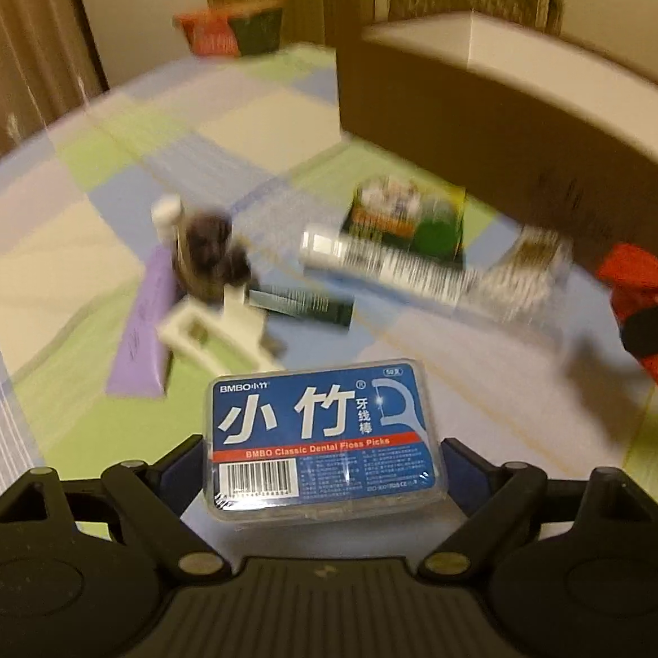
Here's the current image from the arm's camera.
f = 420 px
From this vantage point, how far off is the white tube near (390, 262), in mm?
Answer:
269 mm
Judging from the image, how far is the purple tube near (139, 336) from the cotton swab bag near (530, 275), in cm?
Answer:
25 cm
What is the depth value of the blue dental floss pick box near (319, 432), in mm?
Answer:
141 mm
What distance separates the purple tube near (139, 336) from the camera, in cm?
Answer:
26 cm
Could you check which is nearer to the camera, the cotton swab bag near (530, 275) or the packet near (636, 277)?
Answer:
the packet
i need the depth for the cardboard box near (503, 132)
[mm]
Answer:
263 mm
